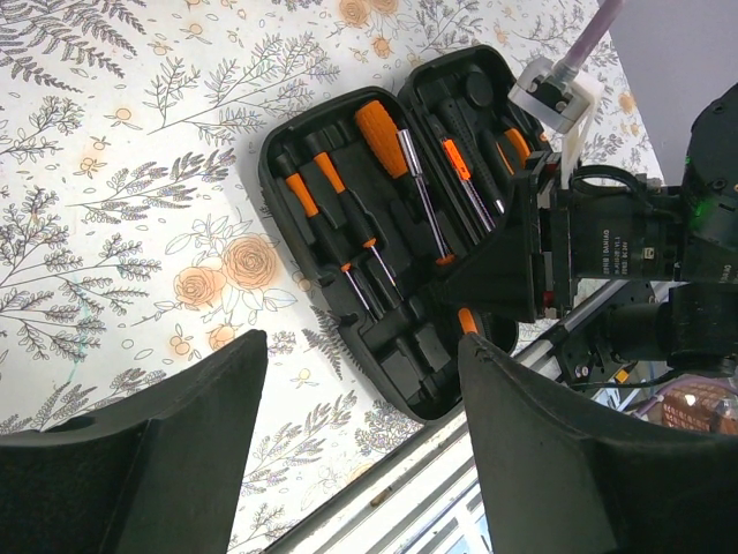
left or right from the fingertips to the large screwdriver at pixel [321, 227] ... left
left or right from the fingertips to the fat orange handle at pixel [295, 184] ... left
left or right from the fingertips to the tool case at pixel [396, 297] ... right
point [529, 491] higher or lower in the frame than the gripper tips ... lower
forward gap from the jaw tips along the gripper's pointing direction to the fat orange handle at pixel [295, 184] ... 17.4 centimeters
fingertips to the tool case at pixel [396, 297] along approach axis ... 13.1 centimeters
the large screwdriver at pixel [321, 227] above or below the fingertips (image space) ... above
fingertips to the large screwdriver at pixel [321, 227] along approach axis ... 15.2 centimeters
